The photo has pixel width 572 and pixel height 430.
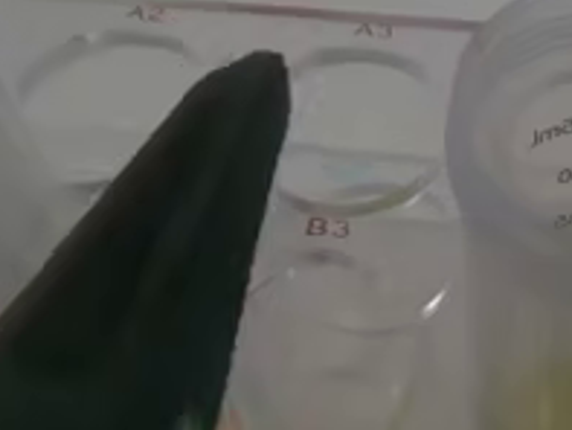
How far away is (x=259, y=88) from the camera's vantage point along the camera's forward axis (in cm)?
11.0

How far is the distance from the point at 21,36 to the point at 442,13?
0.373 feet

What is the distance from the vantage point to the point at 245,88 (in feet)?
0.360

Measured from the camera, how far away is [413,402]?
184 millimetres

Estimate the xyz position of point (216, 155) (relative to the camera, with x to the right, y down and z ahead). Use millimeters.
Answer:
(-7, -6, 102)

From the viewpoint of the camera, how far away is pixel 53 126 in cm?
25.3

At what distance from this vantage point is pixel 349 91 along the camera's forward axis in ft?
0.789

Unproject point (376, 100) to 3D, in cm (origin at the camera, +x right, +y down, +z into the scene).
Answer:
(2.3, -2.9, 23.8)

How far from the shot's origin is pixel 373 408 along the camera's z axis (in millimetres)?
185

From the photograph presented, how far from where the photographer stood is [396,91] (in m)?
0.238

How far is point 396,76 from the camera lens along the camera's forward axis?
24.1 centimetres

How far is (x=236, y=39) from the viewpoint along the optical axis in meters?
0.259

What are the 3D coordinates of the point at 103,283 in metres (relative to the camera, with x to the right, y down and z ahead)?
(-0.015, 0.006, 0.090)
